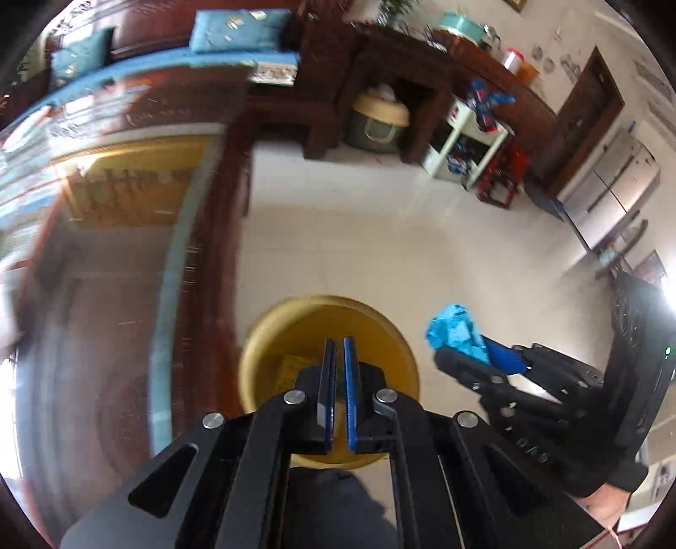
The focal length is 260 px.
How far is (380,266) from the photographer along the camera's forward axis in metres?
0.88

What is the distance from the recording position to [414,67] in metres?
0.86

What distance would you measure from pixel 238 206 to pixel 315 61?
77.1 cm

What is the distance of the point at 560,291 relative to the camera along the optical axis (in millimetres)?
1304

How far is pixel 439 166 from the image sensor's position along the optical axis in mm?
1325

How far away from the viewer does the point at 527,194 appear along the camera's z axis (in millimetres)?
2098

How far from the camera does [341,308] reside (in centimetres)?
43.4

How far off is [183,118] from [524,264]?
1.68 m

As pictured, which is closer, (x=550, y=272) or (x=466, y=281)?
(x=466, y=281)

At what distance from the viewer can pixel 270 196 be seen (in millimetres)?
907

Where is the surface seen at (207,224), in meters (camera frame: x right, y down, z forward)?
(-0.166, -0.072, 0.292)

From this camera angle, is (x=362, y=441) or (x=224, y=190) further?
(x=224, y=190)

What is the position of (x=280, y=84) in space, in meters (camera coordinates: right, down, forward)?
(-0.225, -0.753, 0.759)

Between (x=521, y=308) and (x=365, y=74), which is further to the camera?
(x=521, y=308)

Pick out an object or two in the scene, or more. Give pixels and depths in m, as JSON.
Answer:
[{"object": "yellow trash bin", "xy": [258, 338], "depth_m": 0.356}, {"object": "blue paper ball", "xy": [454, 332], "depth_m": 0.160}]

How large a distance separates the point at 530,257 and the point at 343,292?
137.5 centimetres

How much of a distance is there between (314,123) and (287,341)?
914mm

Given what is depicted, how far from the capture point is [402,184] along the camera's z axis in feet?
4.05
